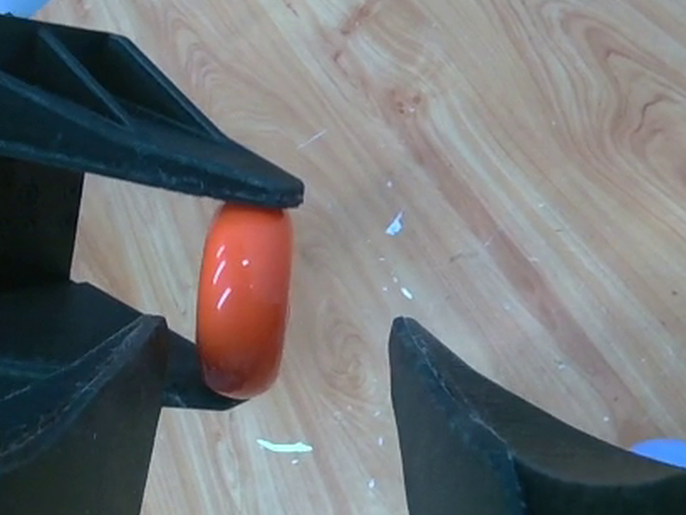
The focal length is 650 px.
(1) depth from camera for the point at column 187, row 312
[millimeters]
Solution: Close to 420 mm.
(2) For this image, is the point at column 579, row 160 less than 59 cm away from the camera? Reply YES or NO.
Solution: YES.
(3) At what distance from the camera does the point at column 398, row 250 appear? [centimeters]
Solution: Close to 37.0 cm.
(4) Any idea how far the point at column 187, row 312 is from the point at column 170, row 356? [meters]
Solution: Best guess: 0.261 m.
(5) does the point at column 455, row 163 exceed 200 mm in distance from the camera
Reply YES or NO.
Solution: YES.
